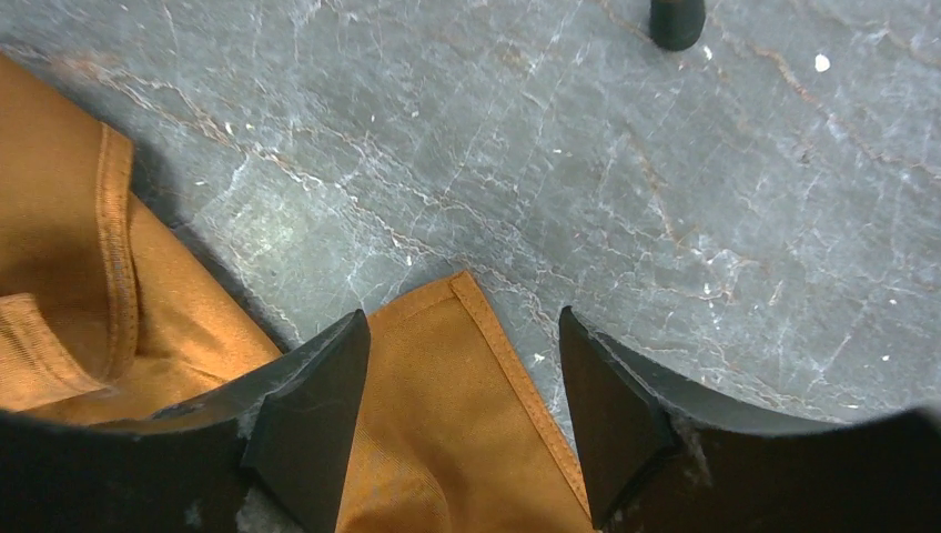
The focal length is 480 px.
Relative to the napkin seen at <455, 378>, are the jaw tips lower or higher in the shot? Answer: higher
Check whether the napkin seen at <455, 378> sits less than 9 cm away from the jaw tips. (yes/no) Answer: yes
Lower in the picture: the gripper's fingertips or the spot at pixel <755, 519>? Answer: the spot at pixel <755, 519>
